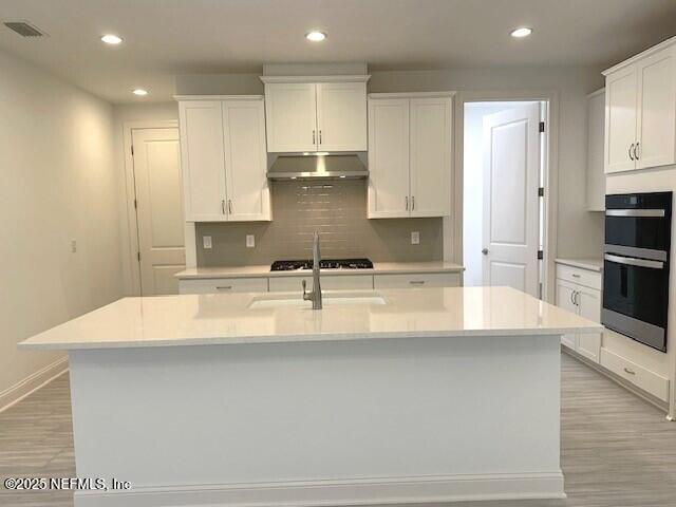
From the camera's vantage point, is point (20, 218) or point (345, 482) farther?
point (20, 218)

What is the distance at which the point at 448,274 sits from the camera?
13.6 ft

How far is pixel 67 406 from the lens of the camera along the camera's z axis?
3592 millimetres

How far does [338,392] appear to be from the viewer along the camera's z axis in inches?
88.7

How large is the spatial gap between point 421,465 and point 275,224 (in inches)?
113

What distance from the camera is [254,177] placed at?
13.9 ft

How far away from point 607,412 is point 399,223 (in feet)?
7.57

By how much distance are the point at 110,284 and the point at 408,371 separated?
430 centimetres

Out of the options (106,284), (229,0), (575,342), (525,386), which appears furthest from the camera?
(106,284)

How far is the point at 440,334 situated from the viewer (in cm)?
197

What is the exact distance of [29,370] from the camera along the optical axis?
12.8 feet

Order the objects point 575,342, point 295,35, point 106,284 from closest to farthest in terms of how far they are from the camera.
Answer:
point 295,35
point 575,342
point 106,284

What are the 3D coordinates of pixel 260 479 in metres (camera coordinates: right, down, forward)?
(-0.36, 1.06, 2.26)

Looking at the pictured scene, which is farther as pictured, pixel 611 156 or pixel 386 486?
pixel 611 156

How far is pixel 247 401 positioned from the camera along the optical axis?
2236mm

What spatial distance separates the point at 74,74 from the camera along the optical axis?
14.3 ft

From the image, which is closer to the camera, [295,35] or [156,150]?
[295,35]

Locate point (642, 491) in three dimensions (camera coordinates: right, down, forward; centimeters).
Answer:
(149, 116, 235)

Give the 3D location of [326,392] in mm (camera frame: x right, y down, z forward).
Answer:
(-52, 649, 2250)

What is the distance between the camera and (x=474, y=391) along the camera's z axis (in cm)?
227

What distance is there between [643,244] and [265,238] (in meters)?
3.10

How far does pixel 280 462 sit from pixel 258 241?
106 inches

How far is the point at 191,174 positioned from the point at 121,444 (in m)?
2.57
